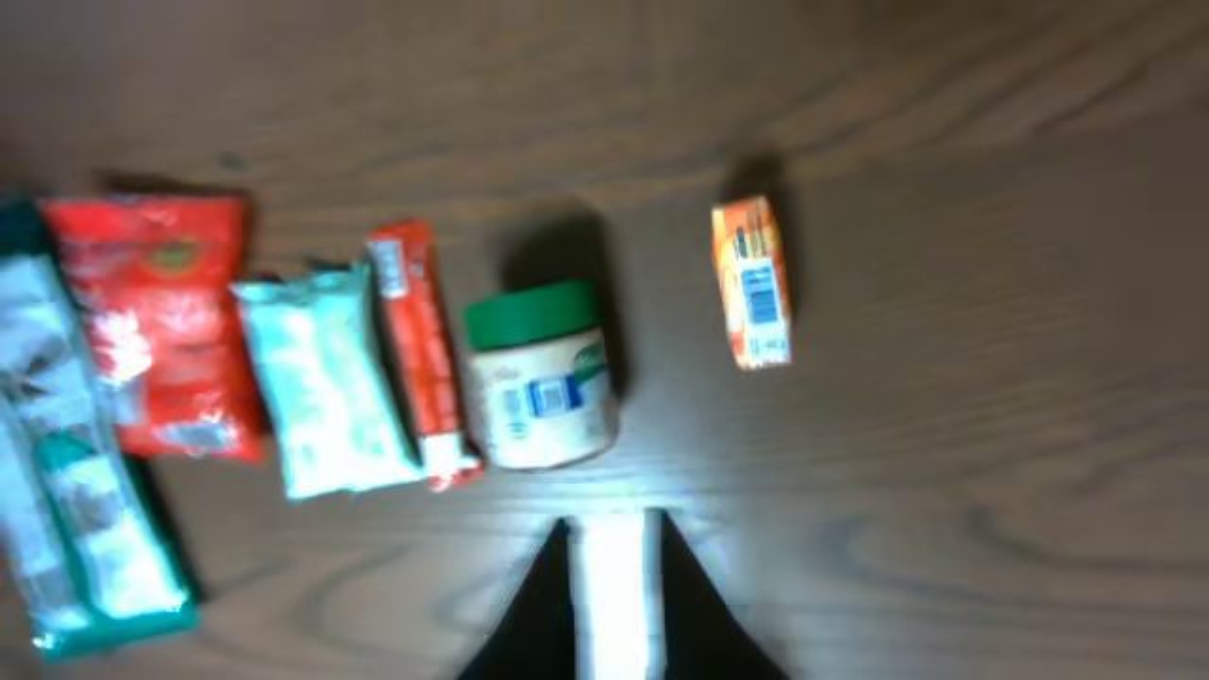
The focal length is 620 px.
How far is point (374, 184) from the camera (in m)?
0.352
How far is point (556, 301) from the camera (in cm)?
28.1
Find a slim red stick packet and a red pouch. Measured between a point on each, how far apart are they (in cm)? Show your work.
Slim red stick packet: at (401, 242), depth ≈ 34.7 cm
Red pouch: at (148, 246), depth ≈ 35.6 cm
Gap across the image ≈ 15.2 cm
Depth gap = 35.6 - 34.7 = 0.9 cm
Total distance = √(gap across the image² + depth gap²) = √(15.2² + 0.9²) = 15.2 cm
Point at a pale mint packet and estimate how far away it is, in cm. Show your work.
Position in the image: (308, 314)
Edge pixels: (301, 278), (356, 490)
Span in the image = √((356 - 301)² + (490 - 278)²) = 219 px
Real span ≈ 12.9 cm
Depth = focal length · real span / span in the image = 620 · 12.9 / 219 = 36.5 cm
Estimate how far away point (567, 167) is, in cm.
33.1
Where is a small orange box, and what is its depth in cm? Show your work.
Position in the image: (749, 252)
Edge pixels: (738, 202), (768, 366)
Span in the image = √((768 - 738)² + (366 - 202)²) = 167 px
Real span ≈ 7.3 cm
Depth = focal length · real span / span in the image = 620 · 7.3 / 167 = 27.1 cm
